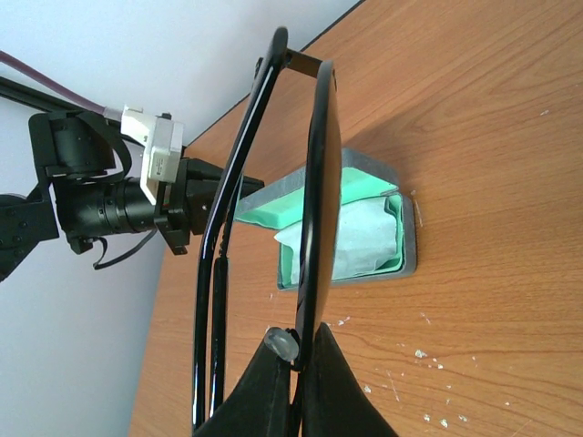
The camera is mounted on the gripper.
Please determine how far apart the surface at 311,350 and the surface at 62,286 are.
Answer: 78.5 cm
Distance from camera: which is greater, the surface at 62,286 or the surface at 306,94?
Answer: the surface at 62,286
Find the distance between the surface at 540,370 and the camera.
Answer: 19.4 cm
How far from the camera would you say the surface at 311,350 is?
Answer: 8.0 cm
Tell which is farther away: the surface at 342,371 or the surface at 186,400.
Answer: the surface at 186,400
The surface at 550,417 — depth?
Answer: 18.5 cm
Determine the distance from the surface at 540,370 to the surface at 550,417.
Answer: 2.3 cm
